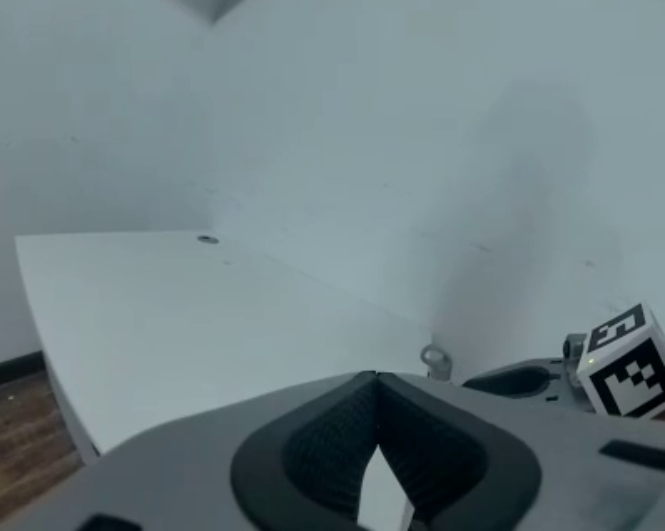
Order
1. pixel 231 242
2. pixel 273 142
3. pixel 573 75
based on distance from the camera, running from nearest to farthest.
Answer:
pixel 573 75, pixel 273 142, pixel 231 242

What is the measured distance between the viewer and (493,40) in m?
0.436

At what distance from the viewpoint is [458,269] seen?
57.2 cm

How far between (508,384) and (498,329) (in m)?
0.413

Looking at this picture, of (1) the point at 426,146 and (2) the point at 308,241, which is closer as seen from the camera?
(1) the point at 426,146

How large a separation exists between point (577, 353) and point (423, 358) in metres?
0.351

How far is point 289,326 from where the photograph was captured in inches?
18.69

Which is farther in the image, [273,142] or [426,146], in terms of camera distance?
[273,142]

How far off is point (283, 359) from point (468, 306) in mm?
460

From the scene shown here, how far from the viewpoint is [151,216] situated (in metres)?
1.061

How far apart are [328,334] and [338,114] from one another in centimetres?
58.4

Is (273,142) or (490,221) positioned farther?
(273,142)

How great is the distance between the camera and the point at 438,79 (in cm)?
51.9

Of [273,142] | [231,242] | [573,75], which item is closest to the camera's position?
[573,75]

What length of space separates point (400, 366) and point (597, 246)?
1.863 ft

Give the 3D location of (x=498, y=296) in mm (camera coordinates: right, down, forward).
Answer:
(406, 83, 538)

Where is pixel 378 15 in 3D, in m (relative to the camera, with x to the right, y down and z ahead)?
(0.105, -0.753, 0.552)

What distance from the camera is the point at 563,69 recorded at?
370 mm

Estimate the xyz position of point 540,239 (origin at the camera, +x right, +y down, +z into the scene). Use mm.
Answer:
(494, -58, 477)

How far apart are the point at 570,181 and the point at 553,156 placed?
7.5cm

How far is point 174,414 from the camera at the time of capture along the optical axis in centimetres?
23.6

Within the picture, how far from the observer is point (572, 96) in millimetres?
377

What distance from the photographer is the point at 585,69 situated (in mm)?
340
